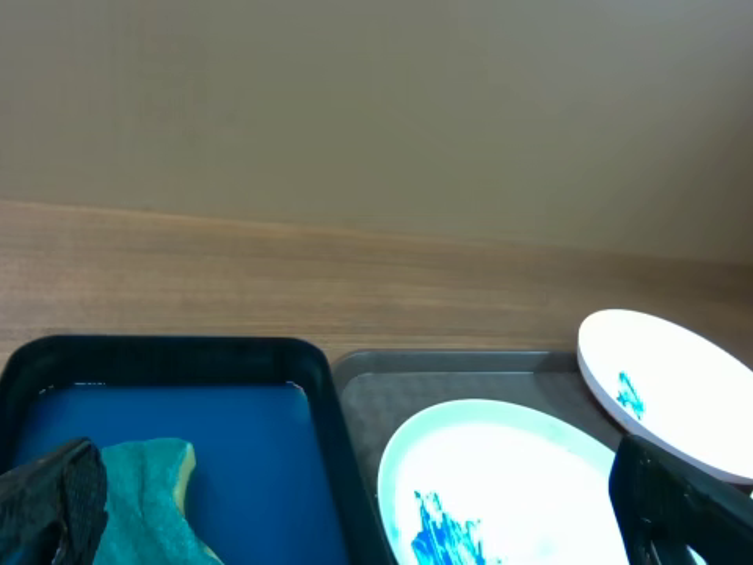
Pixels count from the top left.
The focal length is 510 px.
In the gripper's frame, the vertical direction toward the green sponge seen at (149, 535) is down.
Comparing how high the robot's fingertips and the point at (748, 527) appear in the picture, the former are higher.
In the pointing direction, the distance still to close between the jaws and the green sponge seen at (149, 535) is 0.083 m.
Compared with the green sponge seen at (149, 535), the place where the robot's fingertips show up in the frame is higher.
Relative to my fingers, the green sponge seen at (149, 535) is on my left.
